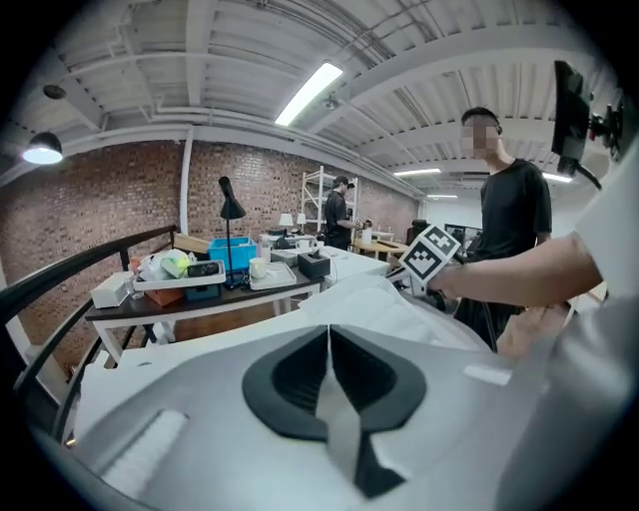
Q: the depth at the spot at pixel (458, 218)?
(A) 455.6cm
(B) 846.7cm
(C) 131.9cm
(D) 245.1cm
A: A
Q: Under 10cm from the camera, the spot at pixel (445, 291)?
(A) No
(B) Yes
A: A
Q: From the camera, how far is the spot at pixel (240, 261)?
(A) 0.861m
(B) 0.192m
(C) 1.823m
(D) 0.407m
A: A
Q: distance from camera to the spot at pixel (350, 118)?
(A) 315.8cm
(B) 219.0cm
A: B
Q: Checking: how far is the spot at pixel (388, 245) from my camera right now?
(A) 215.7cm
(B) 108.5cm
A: A
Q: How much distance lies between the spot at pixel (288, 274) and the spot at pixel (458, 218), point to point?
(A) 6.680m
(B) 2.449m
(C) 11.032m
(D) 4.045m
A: A
